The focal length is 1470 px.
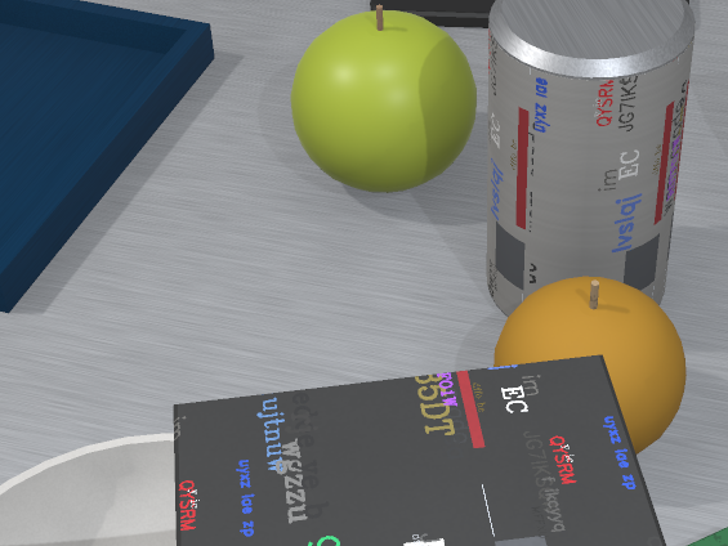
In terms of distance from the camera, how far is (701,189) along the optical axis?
23.28 inches

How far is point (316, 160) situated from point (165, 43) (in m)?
0.132

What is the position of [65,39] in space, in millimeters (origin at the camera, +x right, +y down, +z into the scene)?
(-141, -110, 691)

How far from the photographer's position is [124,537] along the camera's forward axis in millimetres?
454

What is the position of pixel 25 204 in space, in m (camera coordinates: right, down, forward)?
(-0.138, -0.028, 0.601)

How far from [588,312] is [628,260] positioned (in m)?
0.050

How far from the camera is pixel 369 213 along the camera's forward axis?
23.25 inches

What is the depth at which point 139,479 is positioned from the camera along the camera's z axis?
453mm

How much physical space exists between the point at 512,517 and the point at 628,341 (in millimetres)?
243

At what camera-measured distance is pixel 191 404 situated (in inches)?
9.46

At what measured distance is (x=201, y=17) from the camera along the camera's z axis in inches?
27.74

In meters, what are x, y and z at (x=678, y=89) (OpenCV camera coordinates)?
(0.100, -0.058, 0.468)

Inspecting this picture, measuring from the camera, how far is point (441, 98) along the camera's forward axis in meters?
0.558

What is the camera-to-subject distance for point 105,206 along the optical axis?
60.2cm

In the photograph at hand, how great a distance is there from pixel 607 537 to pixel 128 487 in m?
0.261

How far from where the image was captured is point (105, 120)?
0.641 m
